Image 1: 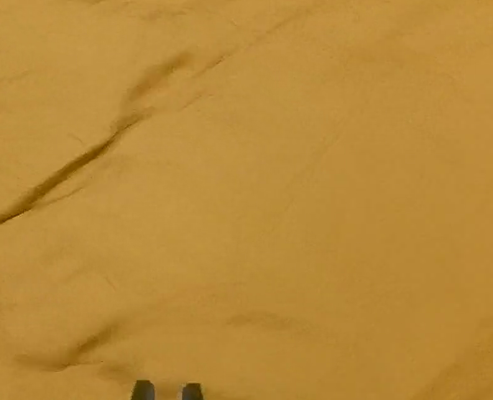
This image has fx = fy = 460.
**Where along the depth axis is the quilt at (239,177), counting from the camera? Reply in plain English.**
Somewhere near 0.274 m.

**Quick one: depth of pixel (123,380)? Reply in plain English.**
Maybe 0.173 m.

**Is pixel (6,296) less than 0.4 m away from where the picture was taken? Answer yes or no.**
Yes.

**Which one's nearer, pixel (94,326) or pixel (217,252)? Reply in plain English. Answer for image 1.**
Pixel (94,326), it seems.

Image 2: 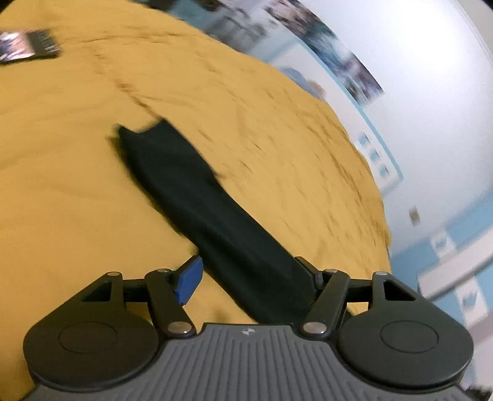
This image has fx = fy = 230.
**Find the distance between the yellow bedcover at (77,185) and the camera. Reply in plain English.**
0.149 m, roughly.

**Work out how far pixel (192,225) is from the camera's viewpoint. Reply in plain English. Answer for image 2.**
I'd estimate 0.203 m.

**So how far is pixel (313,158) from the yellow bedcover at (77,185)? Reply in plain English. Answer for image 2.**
roughly 0.940 m

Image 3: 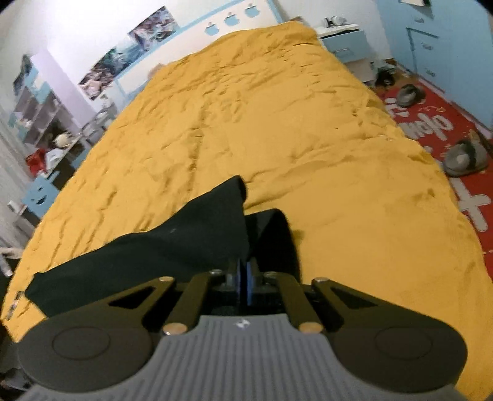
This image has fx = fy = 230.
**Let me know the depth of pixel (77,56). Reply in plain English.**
Close to 1.512 m.

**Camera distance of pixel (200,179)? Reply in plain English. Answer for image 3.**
Roughly 0.398 m.

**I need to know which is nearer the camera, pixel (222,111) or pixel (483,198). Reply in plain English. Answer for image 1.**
Pixel (483,198).

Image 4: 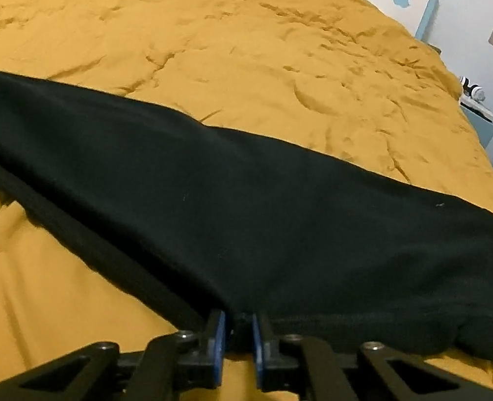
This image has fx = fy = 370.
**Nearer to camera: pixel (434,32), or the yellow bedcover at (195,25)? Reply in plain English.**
The nearer one is the yellow bedcover at (195,25).

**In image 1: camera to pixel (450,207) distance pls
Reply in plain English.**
The camera is 0.268 m from pixel (450,207).

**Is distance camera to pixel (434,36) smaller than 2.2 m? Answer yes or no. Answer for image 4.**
Yes.

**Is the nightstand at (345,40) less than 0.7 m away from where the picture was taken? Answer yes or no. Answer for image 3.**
No.

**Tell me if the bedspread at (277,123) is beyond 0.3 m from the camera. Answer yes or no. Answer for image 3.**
Yes.

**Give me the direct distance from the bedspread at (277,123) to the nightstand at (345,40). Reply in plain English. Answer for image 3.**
Looks like 1.240 m.

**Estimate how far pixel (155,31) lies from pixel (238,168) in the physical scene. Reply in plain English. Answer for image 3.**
My estimate is 1.947 m.

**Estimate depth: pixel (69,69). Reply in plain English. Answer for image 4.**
Somewhere near 0.428 m.

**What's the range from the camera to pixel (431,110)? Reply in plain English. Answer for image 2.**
Depth: 1.484 m.

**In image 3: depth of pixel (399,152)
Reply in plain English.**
Depth: 0.254 m.

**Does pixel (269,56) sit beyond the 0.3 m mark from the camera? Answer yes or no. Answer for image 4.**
Yes.

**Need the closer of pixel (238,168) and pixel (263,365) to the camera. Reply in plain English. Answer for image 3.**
Going with pixel (263,365).

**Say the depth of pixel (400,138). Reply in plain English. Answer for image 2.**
Roughly 1.718 m.

